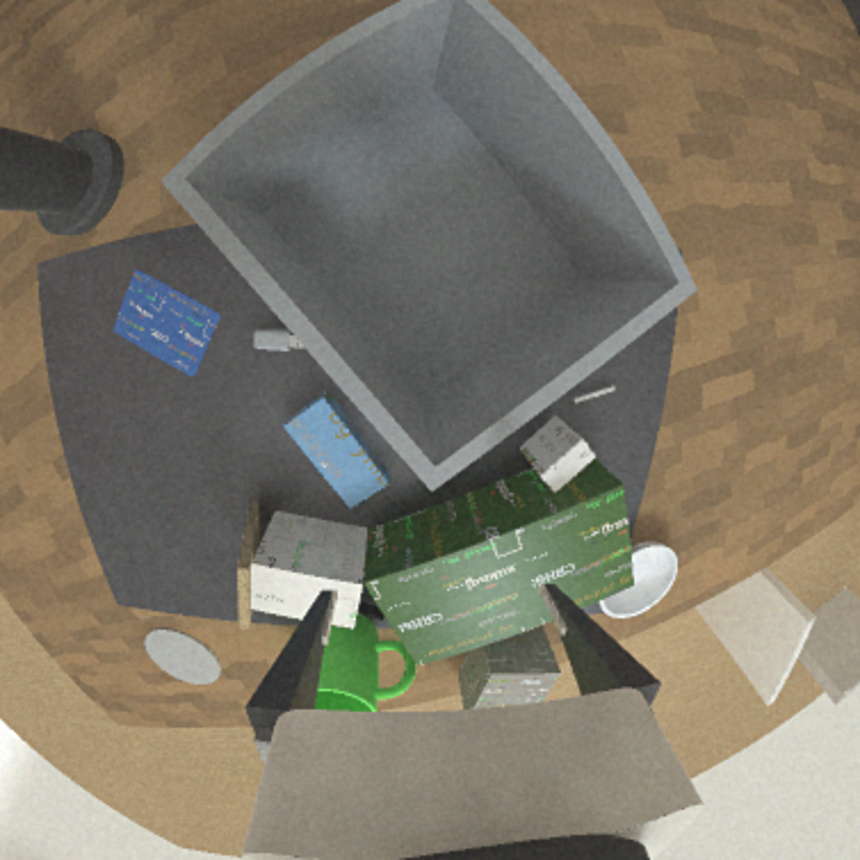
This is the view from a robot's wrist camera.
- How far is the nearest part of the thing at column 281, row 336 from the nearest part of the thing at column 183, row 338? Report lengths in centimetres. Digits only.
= 3.3
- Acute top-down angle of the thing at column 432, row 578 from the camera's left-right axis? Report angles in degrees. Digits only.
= 21
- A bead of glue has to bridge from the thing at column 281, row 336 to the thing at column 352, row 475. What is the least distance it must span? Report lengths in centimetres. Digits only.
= 3.5
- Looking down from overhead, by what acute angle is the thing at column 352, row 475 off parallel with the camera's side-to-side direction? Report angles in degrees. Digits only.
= 57
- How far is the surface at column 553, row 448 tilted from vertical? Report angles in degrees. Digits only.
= 1
